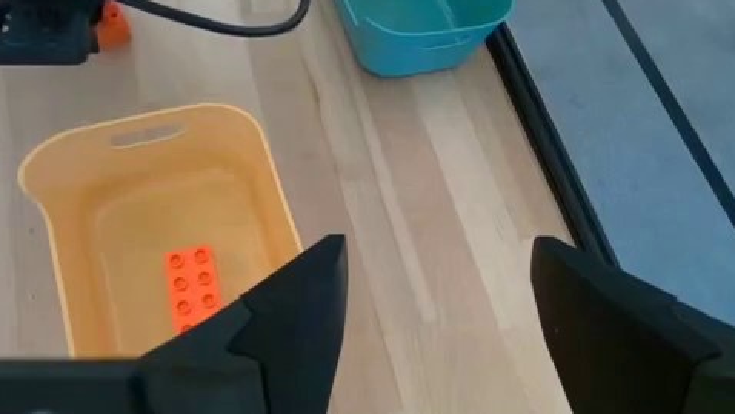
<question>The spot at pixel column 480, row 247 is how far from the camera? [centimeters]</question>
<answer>42.8</answer>
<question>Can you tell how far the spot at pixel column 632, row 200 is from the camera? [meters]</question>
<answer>1.550</answer>
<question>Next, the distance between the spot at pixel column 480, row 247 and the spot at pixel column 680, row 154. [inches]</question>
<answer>63.2</answer>
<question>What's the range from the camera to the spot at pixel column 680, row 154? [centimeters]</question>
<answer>166.1</answer>
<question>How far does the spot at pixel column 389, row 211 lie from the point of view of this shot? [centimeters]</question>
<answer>42.5</answer>
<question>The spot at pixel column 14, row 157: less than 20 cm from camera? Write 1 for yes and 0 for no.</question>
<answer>0</answer>
